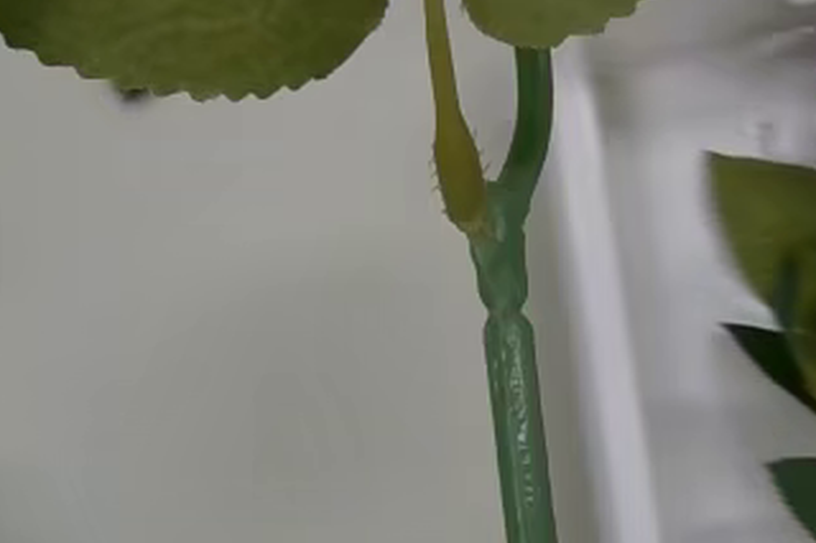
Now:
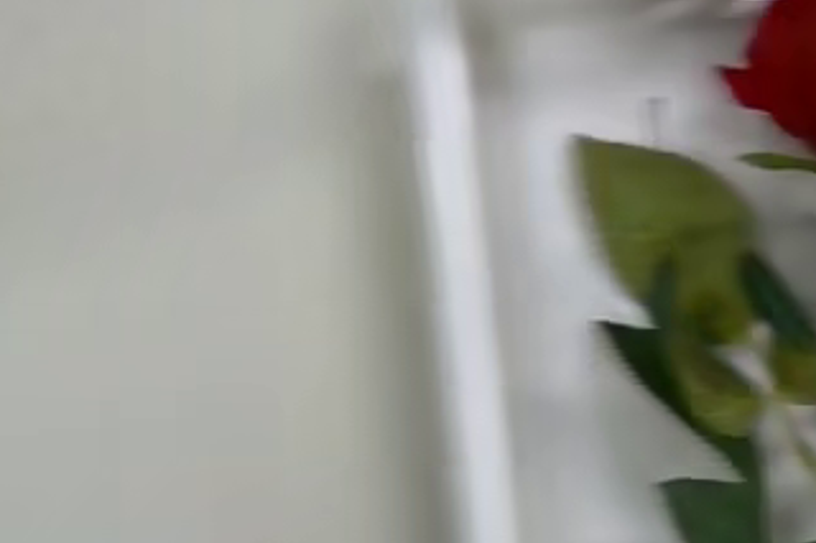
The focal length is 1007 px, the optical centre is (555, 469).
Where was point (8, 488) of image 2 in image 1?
[209, 493]
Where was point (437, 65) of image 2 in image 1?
[573, 103]
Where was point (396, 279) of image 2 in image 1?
[540, 296]
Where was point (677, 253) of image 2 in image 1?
[795, 257]
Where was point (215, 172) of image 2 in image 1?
[380, 211]
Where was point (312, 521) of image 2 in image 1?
[470, 516]
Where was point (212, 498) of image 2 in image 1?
[383, 497]
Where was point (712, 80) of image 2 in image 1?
out of view
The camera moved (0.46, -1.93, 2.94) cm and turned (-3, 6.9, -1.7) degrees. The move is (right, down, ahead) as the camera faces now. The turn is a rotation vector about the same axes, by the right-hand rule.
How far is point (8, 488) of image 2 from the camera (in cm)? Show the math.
Same point in image 1: (209, 493)
Lens distortion: small
Corrected for the turn = (209, 493) rotated by (3, -6.9, 1.7) degrees = (67, 427)
Disparity in y = 427 - 488 = -61 px
Pixels from centre = 427 - 469 = -42 px
Depth = (focal length * move down - pixels from centre * move ahead) / disparity = (1007 * (-1.93) - (-42) * 2.94) / (-61) = (-1943.51 - (-123.48)) / (-61) = -1820.03 / (-61) = 29.8 cm
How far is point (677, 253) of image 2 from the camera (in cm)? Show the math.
Same point in image 1: (795, 257)
Lens distortion: small
Corrected for the turn = (795, 257) rotated by (3, -6.9, 1.7) degrees = (679, 212)
Disparity in y = 212 - 253 = -41 px
Pixels from centre = 212 - 469 = -257 px
Depth = (focal length * move down - pixels from centre * move ahead) / disparity = (1007 * (-1.93) - (-257) * 2.94) / (-41) = (-1943.51 - (-755.58)) / (-41) = -1187.93 / (-41) = 29.0 cm
